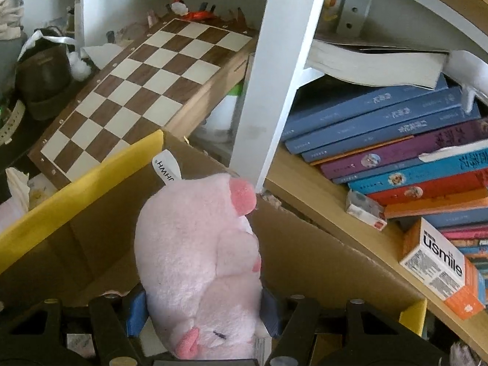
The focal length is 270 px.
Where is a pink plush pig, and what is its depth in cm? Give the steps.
Pixel: (201, 261)
Endpoints: (138, 274), (261, 263)
Size in pixels = √((261 - 138)² + (274 - 263)²) = 123 px
True size ≈ 5.6 cm
Depth = focal length × true size / size in pixels = 270 × 5.6 / 123 = 12.3 cm
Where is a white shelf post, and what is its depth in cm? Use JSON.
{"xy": [271, 85], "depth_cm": 21.0}
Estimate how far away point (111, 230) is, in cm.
21.9
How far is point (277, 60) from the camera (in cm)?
19.2
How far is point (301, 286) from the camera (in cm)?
20.0
